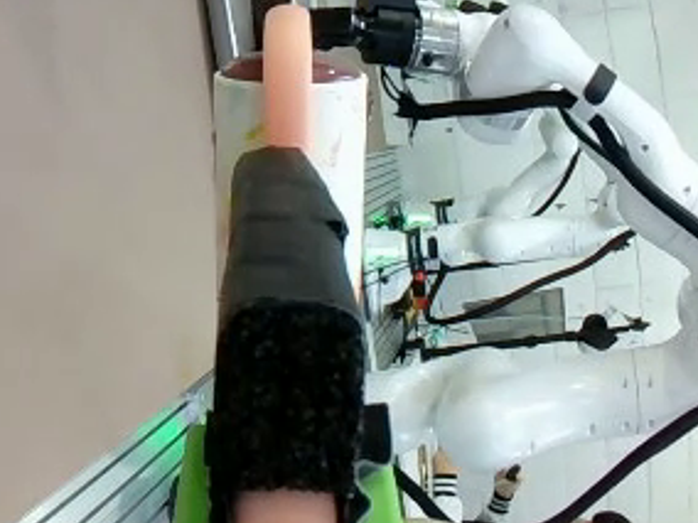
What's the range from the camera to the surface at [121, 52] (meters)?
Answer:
0.664 m.
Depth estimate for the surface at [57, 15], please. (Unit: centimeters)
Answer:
57.2 cm.
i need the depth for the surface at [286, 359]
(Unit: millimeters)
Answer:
106 mm.
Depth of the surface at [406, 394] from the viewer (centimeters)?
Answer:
105.6 cm.
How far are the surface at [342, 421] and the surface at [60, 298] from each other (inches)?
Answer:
19.3 in.
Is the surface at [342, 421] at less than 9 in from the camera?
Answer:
Yes.
